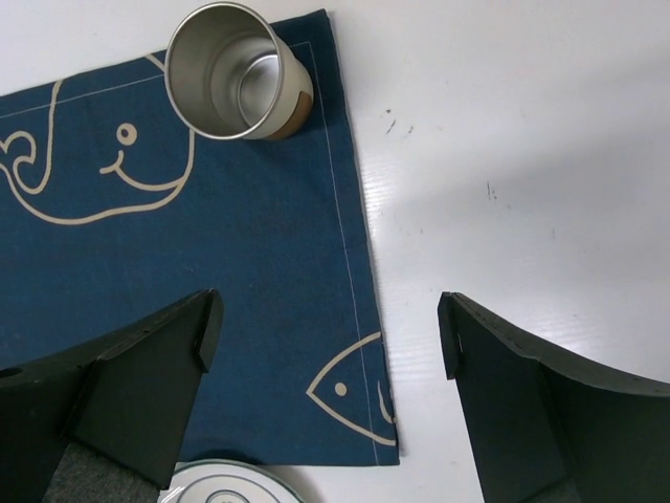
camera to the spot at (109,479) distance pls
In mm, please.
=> 85 millimetres.
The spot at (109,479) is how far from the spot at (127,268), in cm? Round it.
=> 33 centimetres.
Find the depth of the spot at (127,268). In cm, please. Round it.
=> 38 centimetres.
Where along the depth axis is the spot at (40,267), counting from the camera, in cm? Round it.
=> 40 centimetres.
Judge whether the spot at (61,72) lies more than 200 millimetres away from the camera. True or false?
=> True.
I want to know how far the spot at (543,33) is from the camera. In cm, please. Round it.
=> 27 centimetres.
